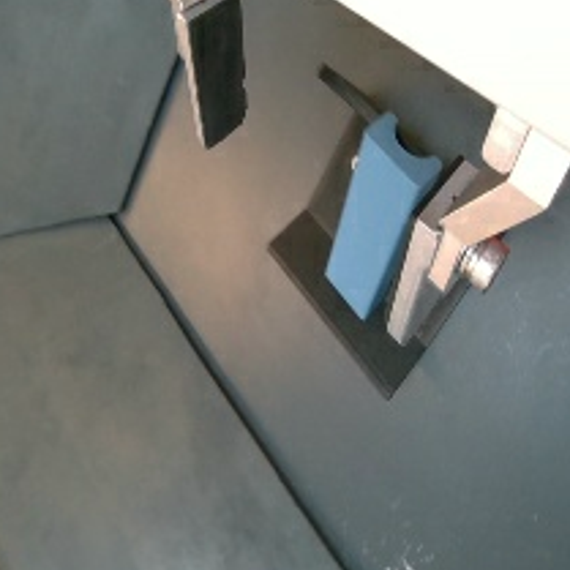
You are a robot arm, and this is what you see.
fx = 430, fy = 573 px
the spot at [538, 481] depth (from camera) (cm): 26.8
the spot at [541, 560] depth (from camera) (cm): 27.1
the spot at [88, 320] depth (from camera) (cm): 40.8
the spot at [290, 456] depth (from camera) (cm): 36.3
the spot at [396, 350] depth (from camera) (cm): 28.9
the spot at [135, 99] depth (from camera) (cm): 39.8
